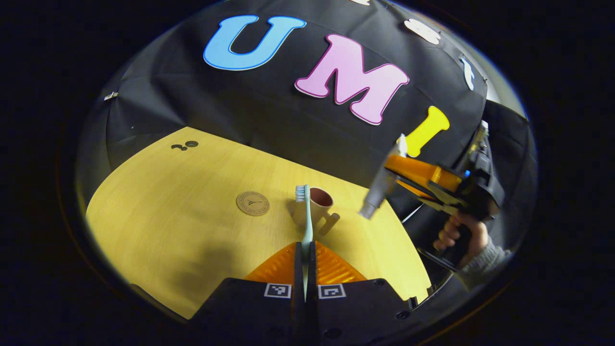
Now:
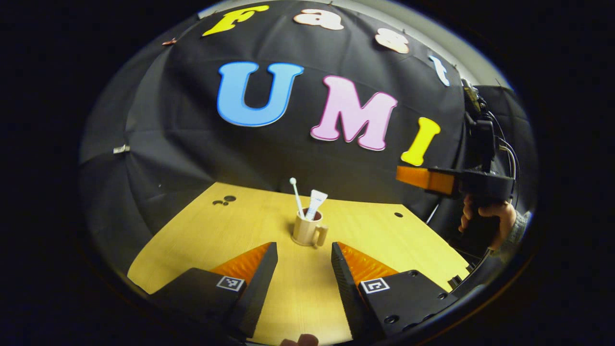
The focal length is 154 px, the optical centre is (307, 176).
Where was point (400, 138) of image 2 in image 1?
[401, 119]
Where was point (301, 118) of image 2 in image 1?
[290, 69]
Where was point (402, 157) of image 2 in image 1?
[398, 141]
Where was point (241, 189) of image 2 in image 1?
[209, 136]
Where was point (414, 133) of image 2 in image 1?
[420, 120]
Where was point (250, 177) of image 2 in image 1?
[220, 126]
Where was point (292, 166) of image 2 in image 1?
[268, 119]
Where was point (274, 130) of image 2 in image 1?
[256, 79]
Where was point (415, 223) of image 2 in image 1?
[390, 219]
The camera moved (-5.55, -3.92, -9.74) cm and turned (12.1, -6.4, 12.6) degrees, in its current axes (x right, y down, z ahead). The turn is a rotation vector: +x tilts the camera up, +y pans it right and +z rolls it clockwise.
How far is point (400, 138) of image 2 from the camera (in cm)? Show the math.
Match in image 1: (401, 119)
Lens distortion: too large to triangulate
Depth by eye ≈ 59.9 cm
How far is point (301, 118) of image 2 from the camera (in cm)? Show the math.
Match in image 1: (290, 69)
Lens distortion: too large to triangulate
Depth by eye ≈ 55.2 cm
